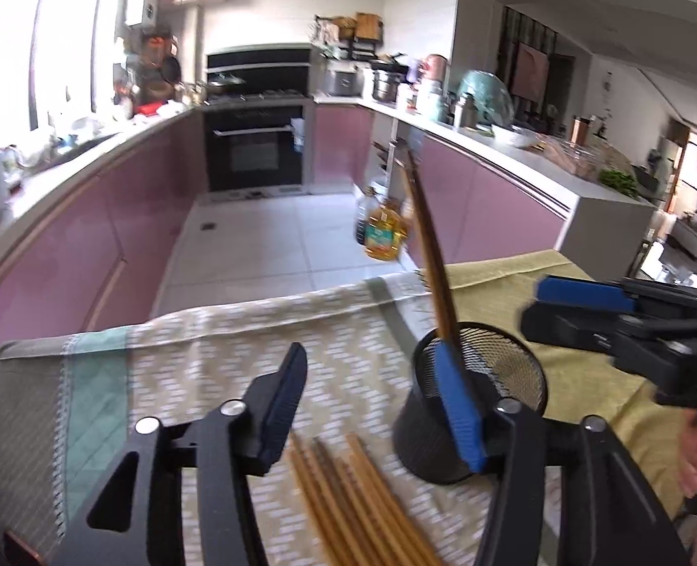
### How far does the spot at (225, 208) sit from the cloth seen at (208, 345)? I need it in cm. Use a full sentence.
A string stretched from the cloth seen at (208, 345) to the spot at (225, 208) would measure 213.8cm.

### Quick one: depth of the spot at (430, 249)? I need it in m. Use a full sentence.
The depth of the spot at (430, 249) is 0.171m.

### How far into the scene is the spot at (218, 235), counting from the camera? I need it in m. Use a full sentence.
The spot at (218, 235) has a depth from the camera of 1.852m.

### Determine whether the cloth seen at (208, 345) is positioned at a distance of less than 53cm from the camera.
Yes.

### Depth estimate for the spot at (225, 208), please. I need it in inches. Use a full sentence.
The camera is separated from the spot at (225, 208) by 84.9in.

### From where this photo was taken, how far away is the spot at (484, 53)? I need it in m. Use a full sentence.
The spot at (484, 53) lies at roughly 1.307m from the camera.

